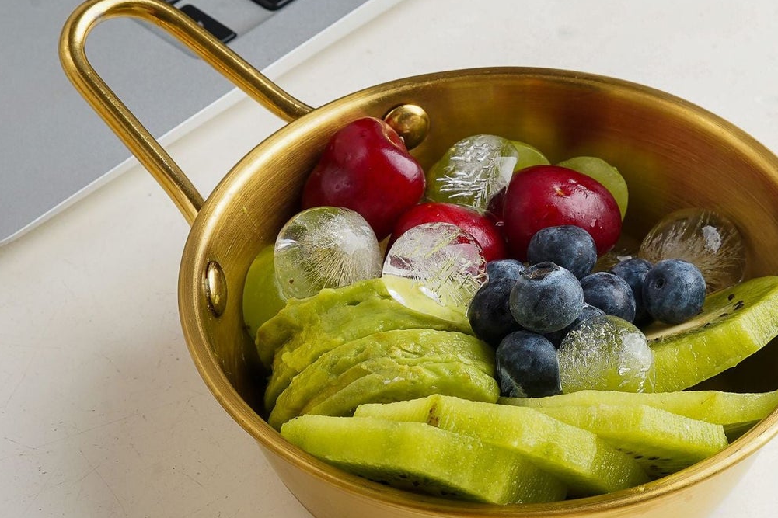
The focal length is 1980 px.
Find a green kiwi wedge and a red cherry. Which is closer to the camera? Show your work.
Green kiwi wedge: at (423, 459), depth ≈ 32.9 cm
Red cherry: at (366, 173), depth ≈ 39.4 cm
Depths: 32.9 < 39.4
Closer to the camera: green kiwi wedge
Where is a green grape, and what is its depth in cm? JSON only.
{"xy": [262, 290], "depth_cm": 38.8}
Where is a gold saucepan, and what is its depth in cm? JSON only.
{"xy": [431, 122], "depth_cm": 41.6}
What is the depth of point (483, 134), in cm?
41.9
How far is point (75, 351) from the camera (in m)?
0.420
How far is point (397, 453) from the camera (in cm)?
32.9
